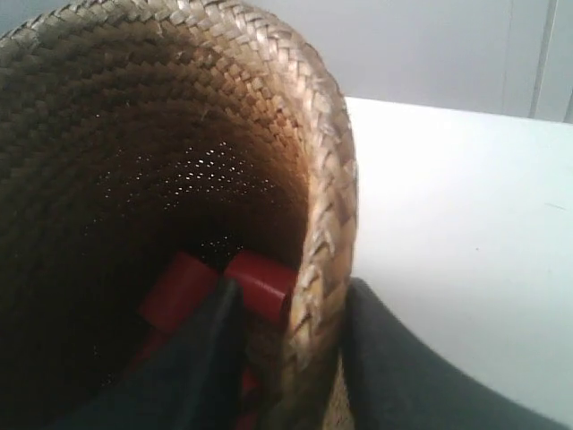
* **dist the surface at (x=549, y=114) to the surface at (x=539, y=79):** 3 centimeters
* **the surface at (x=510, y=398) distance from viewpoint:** 27 centimeters
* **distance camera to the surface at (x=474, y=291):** 30 centimeters
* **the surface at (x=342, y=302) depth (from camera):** 10 centimeters
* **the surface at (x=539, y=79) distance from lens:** 35 centimeters
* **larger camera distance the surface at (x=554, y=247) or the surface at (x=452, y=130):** the surface at (x=452, y=130)
